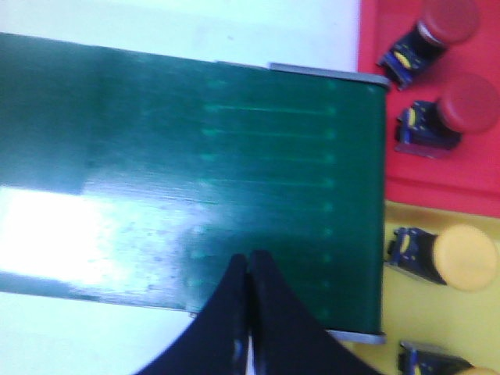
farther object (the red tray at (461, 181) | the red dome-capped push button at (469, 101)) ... The red tray.
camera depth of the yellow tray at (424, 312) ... 29cm.
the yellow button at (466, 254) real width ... 4cm.
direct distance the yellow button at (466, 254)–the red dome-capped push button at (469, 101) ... 9cm.
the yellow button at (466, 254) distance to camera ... 22cm.
